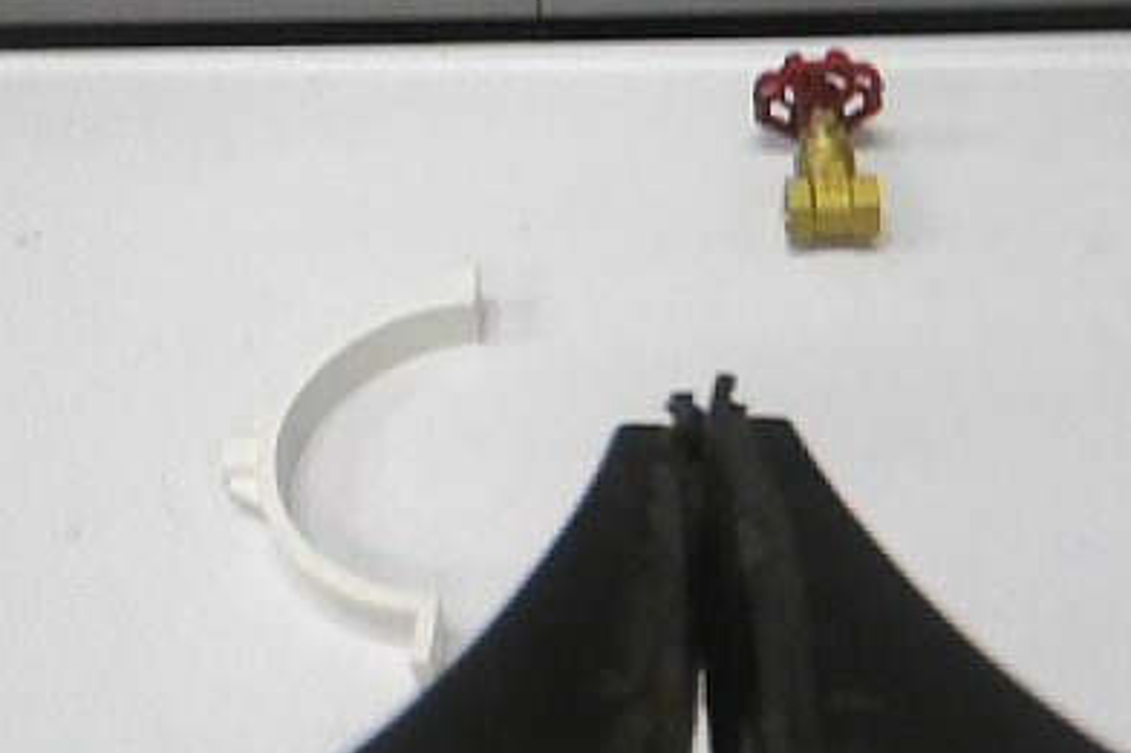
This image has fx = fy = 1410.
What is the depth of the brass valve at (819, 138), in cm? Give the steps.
Physical size: about 7.1 cm
Endpoints: (819, 62), (819, 243)
Apparent size = 243 - 62 = 181 px
Depth = focal length * physical size / apparent size = 1410 * 7.1 / 181 = 55.3 cm
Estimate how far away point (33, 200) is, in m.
0.545
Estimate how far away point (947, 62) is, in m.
0.608
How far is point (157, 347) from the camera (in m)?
0.492
